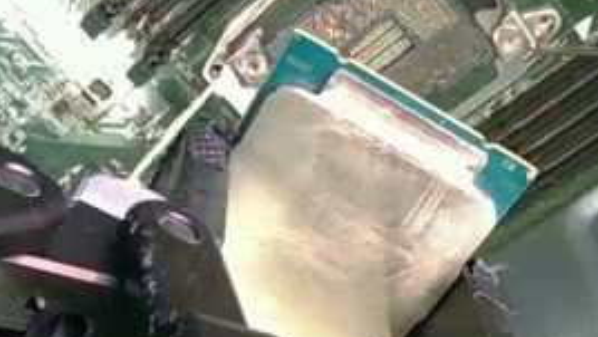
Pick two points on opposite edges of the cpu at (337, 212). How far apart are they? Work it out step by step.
Actual size: about 4.3 cm
Edges: (230, 148), (452, 281)
Apparent size = sqrt((452 - 230)^2 + (281 - 148)^2) = 259 px
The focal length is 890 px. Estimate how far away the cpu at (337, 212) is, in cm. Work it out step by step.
Distance from the camera = focal length * actual size / apparent size = 890 * 4.3 / 259 = 14.8 cm
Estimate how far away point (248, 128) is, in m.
0.135
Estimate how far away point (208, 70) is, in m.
0.297
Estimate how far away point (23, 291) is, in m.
0.101
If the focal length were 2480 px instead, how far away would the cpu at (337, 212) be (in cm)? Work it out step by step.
Distance from the camera = focal length * actual size / apparent size = 2480 * 4.3 / 259 = 41.2 cm
